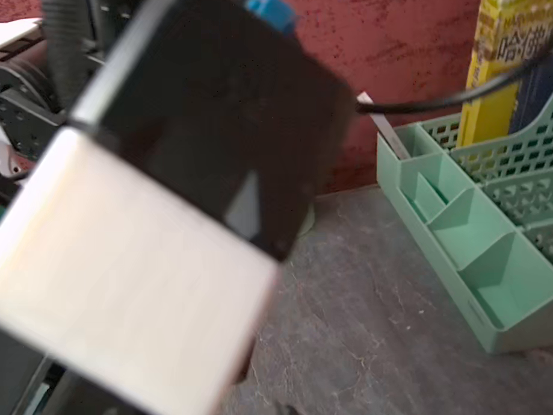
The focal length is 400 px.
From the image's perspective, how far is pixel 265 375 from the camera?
508mm

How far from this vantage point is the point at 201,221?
0.045 metres

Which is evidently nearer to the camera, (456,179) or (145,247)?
(145,247)

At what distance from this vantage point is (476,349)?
51.8cm

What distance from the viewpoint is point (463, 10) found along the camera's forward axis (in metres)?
0.659

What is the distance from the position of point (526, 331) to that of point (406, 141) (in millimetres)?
315

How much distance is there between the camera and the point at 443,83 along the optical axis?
723 mm

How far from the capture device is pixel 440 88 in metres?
0.728

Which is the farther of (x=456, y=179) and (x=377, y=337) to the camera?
(x=456, y=179)

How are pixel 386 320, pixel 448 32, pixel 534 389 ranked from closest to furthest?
pixel 534 389, pixel 386 320, pixel 448 32

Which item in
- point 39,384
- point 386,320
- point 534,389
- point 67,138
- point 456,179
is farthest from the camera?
point 456,179

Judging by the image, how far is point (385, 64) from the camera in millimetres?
683

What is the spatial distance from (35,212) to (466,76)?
2.558ft

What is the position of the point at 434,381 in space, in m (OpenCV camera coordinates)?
(0.165, 0.178, 0.494)

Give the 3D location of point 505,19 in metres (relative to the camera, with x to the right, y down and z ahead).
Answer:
(0.279, -0.223, 0.581)

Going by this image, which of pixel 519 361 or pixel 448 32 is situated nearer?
pixel 519 361

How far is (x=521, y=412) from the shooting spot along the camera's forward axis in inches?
18.40

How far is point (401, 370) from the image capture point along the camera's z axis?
50.5cm

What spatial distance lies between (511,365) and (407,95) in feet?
1.315

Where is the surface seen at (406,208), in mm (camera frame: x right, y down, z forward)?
(182, 0, 652)

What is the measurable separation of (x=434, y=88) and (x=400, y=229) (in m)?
0.229

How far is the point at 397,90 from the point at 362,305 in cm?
34.1

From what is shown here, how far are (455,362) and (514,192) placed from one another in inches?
8.97
